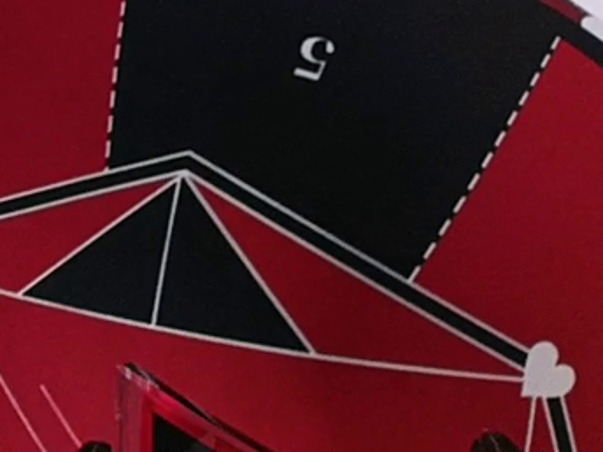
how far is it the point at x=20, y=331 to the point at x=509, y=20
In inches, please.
About 6.7 inches apart.
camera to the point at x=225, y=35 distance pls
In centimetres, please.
I'd say 17.1 centimetres.
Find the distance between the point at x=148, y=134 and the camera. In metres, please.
The depth is 0.166 metres.
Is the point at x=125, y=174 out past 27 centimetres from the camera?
no
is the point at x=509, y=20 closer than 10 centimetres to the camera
no
